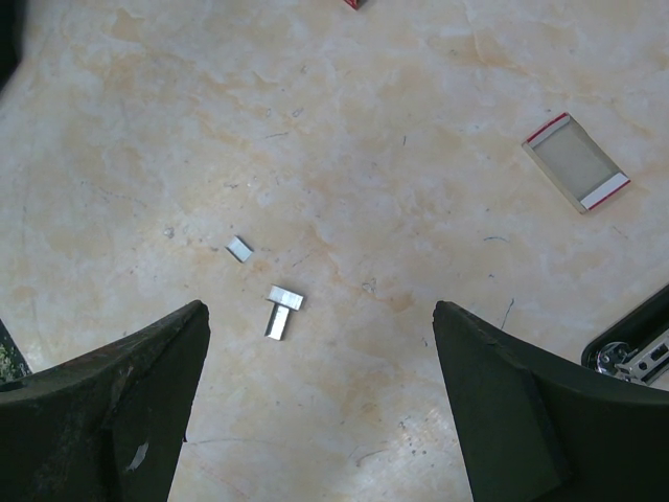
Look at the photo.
Need the closer of the spot at pixel (527,360) and the spot at pixel (332,347) to the camera.
Answer:
In this photo, of the spot at pixel (527,360) and the spot at pixel (332,347), the one closer to the camera is the spot at pixel (527,360).
Depth reading at the spot at pixel (455,348)?
Answer:
Seen from the camera, the spot at pixel (455,348) lies at a depth of 12.6 centimetres.
Taking depth into account, what's the distance between the spot at pixel (168,340) and the spot at pixel (332,347)?
Answer:
Measured point to point, the spot at pixel (168,340) and the spot at pixel (332,347) are 20.8 centimetres apart.
Where along the depth axis is the spot at pixel (646,397), counting from the camera?
Answer:
Looking through the camera, the spot at pixel (646,397) is about 6.3 centimetres away.
